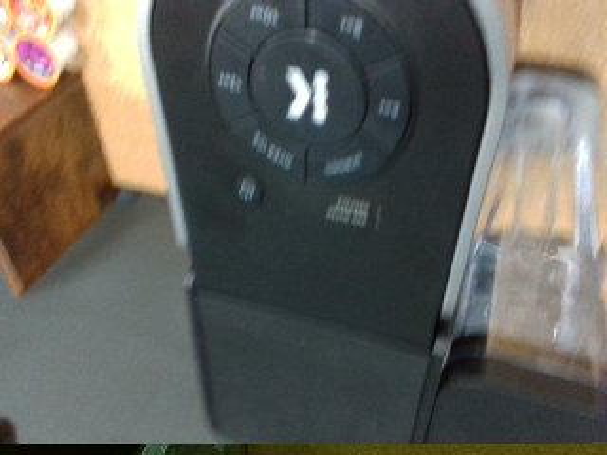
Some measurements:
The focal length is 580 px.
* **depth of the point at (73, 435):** 44.9 centimeters
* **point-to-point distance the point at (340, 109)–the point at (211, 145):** 5.3 centimeters
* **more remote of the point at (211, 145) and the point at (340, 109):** the point at (211, 145)
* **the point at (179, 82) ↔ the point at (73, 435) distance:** 35.6 centimeters
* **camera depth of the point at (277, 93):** 18.6 centimeters
